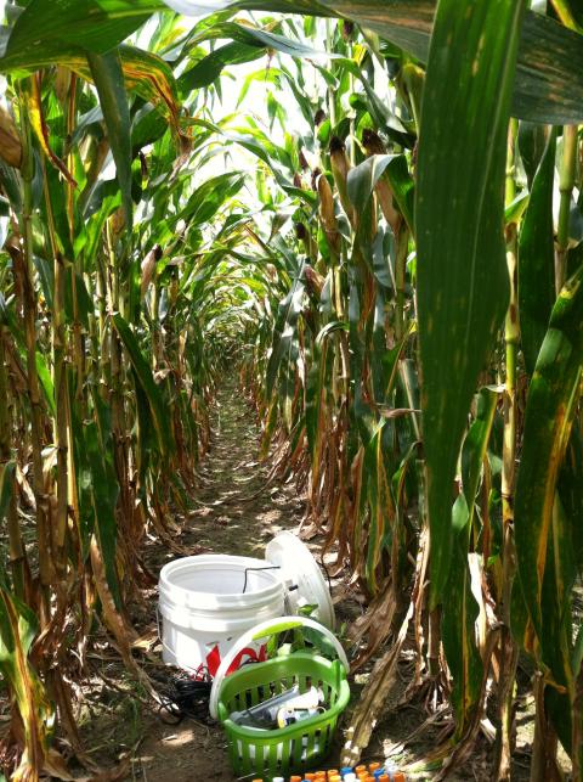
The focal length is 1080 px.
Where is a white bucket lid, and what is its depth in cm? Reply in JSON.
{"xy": [301, 575], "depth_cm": 284.0}
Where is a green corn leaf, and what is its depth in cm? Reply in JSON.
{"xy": [459, 573], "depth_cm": 199.0}
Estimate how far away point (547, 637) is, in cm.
173.8
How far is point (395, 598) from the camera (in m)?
2.509
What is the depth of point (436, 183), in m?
1.223
